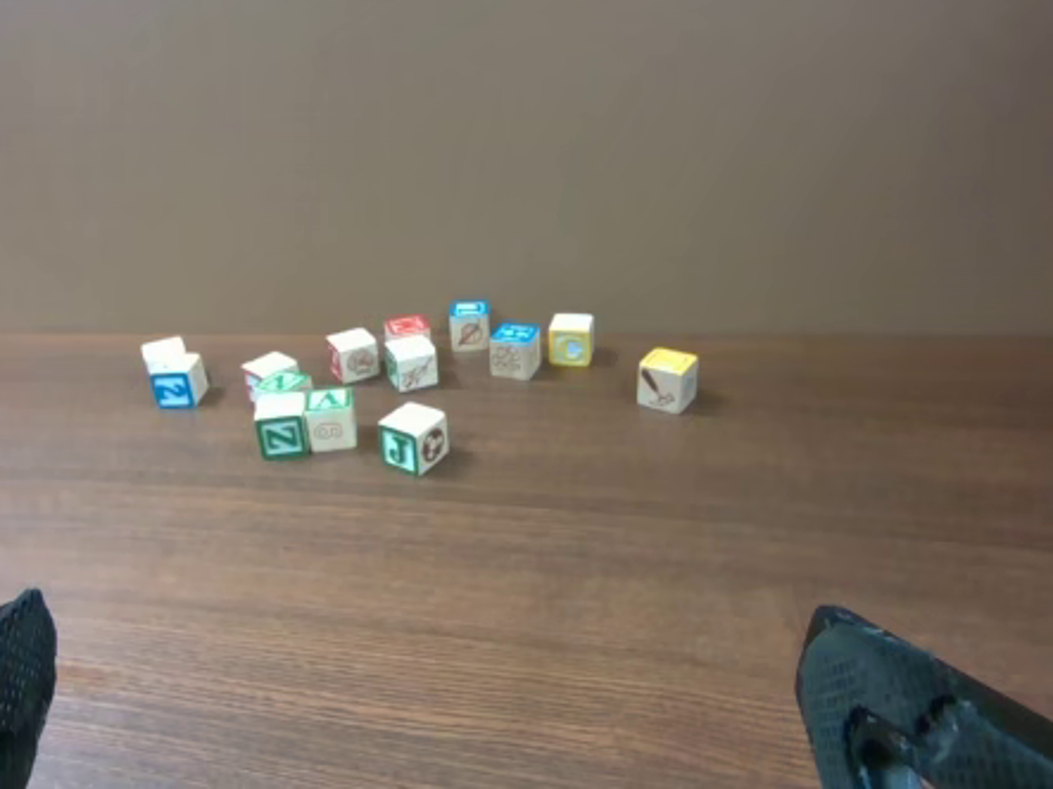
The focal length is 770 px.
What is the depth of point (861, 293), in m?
0.574
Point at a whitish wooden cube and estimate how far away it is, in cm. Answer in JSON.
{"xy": [412, 431], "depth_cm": 45.6}
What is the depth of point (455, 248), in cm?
62.2
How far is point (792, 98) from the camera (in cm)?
52.4
